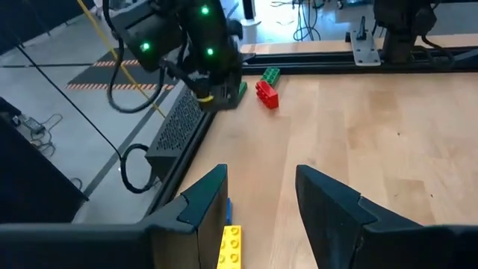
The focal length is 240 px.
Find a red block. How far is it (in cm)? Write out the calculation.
Pixel: (266, 93)
Opposite edges: (257, 83), (278, 107)
Span in pixels = sqrt((278 - 257)**2 + (107 - 83)**2) = 32 px
Real span ~ 6.8 cm
Distance from the camera = focal length * real span / span in pixels = 240 * 6.8 / 32 = 51.0 cm
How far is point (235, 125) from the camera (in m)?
0.474
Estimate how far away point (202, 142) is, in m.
0.452
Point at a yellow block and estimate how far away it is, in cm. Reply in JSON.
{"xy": [231, 243], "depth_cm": 28.7}
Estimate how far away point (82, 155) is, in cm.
181.4
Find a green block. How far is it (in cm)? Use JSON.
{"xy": [271, 75], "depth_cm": 55.0}
